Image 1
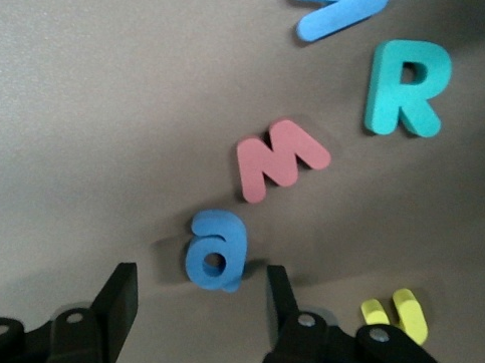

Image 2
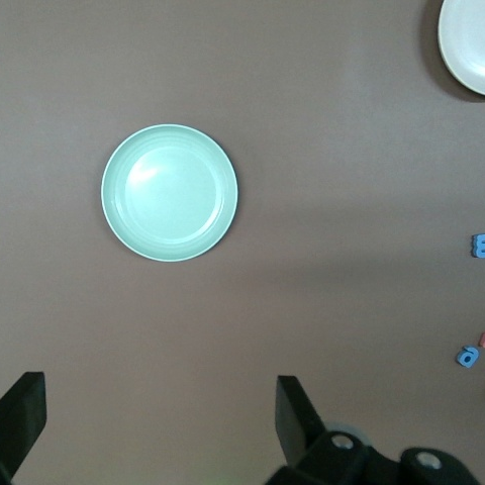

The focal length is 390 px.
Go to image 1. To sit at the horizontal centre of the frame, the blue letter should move left.
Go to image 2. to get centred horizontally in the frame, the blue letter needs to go left.
